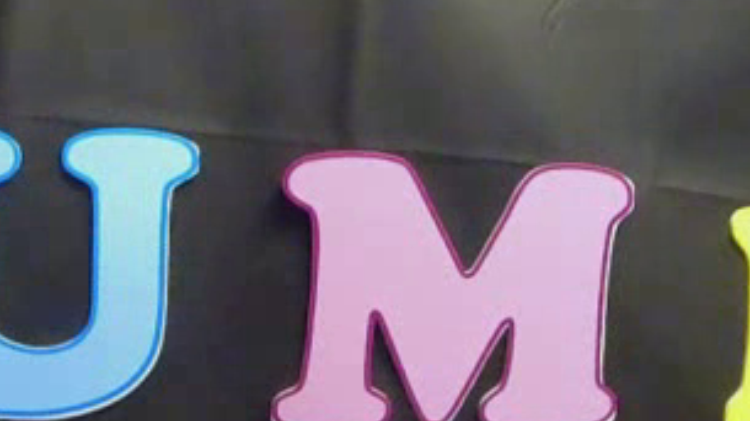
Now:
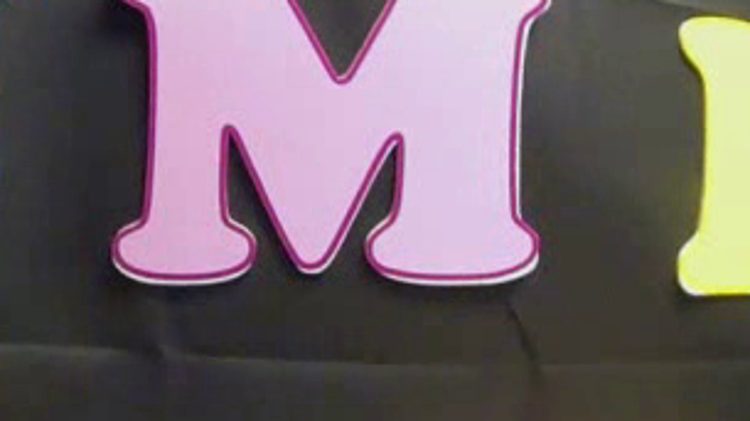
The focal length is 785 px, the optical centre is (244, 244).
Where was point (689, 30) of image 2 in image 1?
[738, 218]
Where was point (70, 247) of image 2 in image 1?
[228, 403]
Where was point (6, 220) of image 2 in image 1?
[175, 378]
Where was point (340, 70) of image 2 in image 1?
[467, 266]
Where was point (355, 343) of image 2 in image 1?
out of view
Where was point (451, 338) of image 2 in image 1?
out of view
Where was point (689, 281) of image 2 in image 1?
out of view
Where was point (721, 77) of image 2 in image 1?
out of view
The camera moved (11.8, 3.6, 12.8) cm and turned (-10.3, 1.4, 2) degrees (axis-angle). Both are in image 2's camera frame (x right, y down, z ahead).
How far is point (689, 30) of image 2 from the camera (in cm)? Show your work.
Same point in image 1: (738, 218)
Lens distortion: too large to triangulate
Depth ≈ 60.6 cm
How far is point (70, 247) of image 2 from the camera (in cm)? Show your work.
Same point in image 1: (228, 403)
Lens distortion: too large to triangulate
Depth ≈ 62.0 cm
